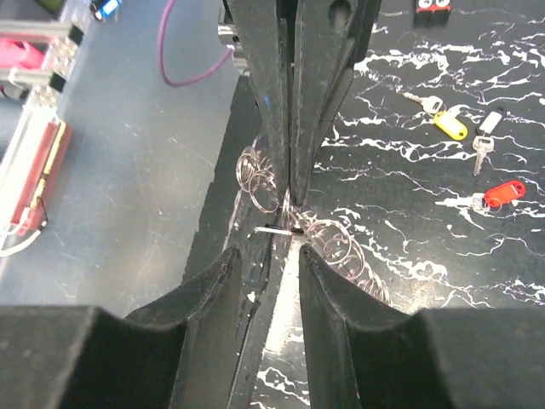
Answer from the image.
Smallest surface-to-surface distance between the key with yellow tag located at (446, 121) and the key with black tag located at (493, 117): 1.0 cm
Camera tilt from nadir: 20 degrees
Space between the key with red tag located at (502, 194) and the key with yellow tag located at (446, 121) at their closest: 7.6 cm
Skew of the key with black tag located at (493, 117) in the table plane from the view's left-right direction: 49 degrees
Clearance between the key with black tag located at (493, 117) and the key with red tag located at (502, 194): 6.7 cm
